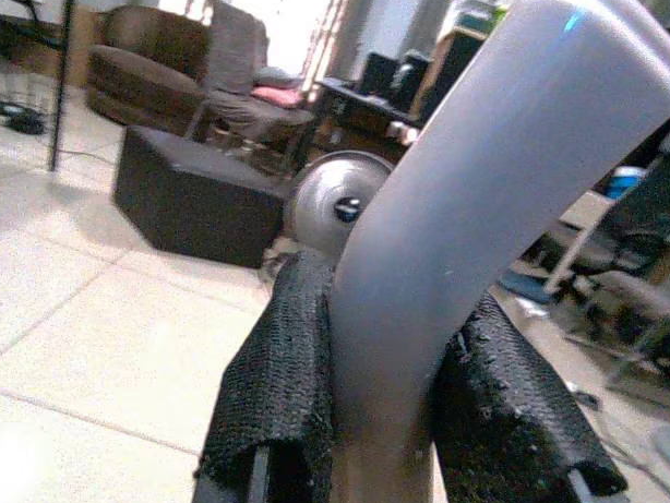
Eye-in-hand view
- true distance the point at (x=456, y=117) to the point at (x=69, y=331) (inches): 42.8
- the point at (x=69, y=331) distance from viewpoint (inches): 37.5
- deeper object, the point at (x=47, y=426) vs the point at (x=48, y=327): point at (x=48, y=327)
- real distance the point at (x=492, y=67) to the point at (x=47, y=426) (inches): 36.6
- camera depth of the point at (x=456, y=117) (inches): 2.5
